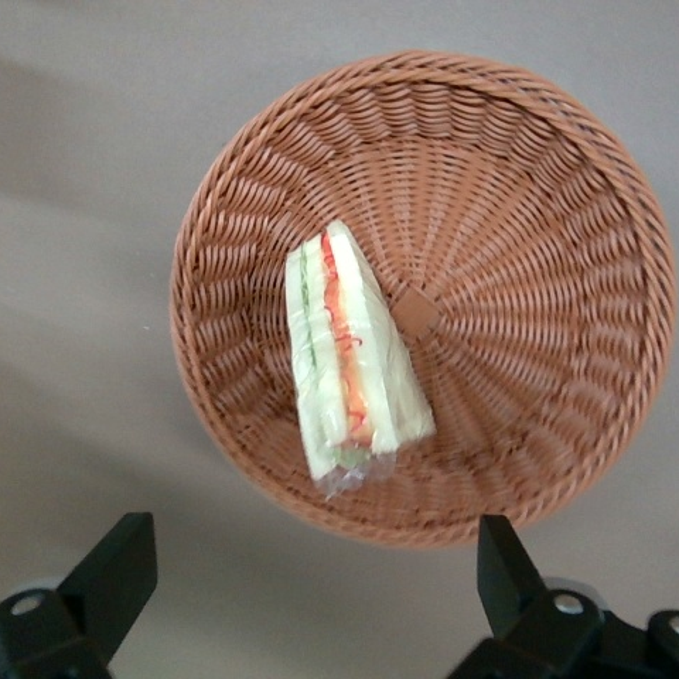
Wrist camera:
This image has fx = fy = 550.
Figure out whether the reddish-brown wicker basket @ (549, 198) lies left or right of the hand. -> I'd say right.
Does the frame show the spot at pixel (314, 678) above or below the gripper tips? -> In the frame, the spot at pixel (314, 678) is below the gripper tips.
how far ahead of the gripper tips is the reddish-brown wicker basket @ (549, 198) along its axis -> Roughly 7.7 inches ahead of the tips.
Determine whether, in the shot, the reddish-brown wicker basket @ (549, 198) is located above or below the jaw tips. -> The reddish-brown wicker basket @ (549, 198) appears above the jaw tips in the shot.
